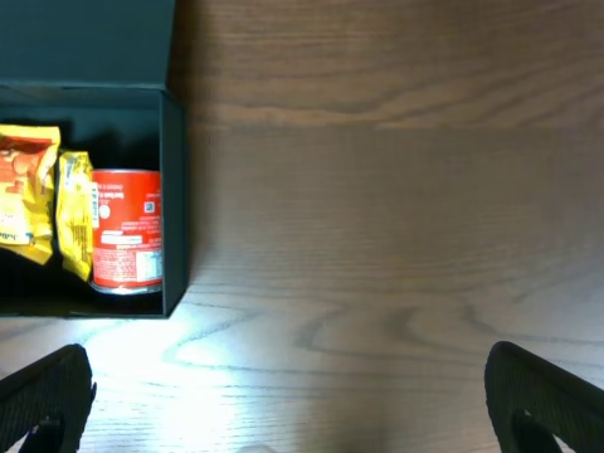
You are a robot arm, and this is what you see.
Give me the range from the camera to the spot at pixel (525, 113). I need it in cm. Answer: 41.1 cm.
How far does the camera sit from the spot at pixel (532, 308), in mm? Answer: 439 mm.
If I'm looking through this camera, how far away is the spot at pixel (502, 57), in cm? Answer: 40.1 cm.
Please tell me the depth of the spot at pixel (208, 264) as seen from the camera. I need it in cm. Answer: 40.2 cm.
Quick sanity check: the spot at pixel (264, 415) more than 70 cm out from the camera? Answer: No.
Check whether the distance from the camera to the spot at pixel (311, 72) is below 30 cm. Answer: No.
